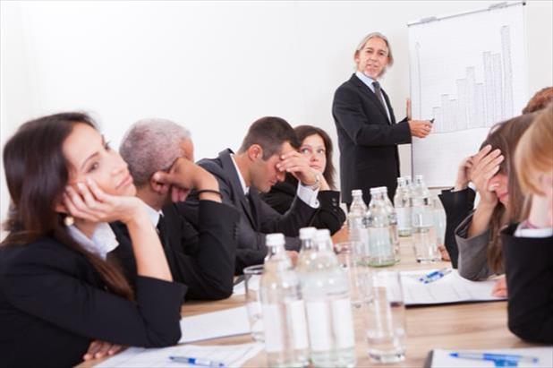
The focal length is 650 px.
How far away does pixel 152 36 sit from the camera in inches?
197

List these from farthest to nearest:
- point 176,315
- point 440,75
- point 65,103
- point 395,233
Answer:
1. point 65,103
2. point 440,75
3. point 395,233
4. point 176,315

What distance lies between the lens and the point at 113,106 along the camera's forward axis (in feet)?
16.8

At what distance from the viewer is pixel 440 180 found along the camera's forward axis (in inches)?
173

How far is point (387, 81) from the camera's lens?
464 centimetres

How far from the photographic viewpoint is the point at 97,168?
146cm

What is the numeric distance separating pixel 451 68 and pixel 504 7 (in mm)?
503

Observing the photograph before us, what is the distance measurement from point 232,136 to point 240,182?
2.37 metres

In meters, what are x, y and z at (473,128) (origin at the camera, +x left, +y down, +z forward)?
(-1.32, -0.37, 4.34)

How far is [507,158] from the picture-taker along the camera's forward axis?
1642 millimetres

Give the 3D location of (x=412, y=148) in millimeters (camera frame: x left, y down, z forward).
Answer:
(-939, -248, 4488)

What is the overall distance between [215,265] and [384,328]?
2.55 feet

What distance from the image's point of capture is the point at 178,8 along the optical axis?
4.95 m

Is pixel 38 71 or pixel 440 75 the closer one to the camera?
pixel 440 75

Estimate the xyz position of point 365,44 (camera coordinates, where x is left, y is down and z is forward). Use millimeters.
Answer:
(-583, -913, 4242)

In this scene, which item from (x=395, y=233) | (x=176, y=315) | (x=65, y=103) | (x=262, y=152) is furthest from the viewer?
(x=65, y=103)

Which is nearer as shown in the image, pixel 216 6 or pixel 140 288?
pixel 140 288

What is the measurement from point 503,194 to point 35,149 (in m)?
1.18

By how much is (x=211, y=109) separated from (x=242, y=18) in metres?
0.73

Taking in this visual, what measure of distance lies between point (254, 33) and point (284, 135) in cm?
226

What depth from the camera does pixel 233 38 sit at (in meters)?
4.90

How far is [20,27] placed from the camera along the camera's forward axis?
514 cm

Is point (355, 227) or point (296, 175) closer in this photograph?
point (355, 227)
